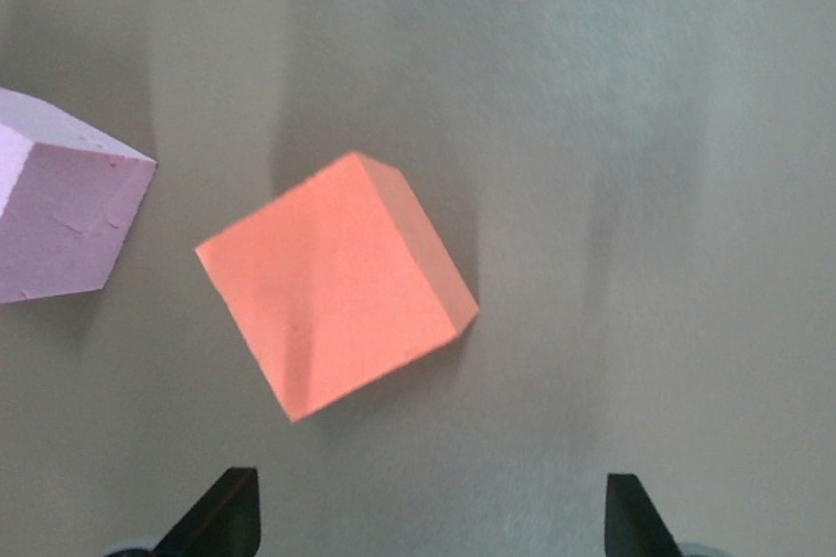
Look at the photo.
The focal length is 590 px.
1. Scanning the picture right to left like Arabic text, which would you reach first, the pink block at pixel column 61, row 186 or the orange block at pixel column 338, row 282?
the orange block
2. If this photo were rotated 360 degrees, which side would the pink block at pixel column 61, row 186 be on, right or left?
left
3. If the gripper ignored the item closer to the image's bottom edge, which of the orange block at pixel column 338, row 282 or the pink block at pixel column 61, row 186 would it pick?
the pink block
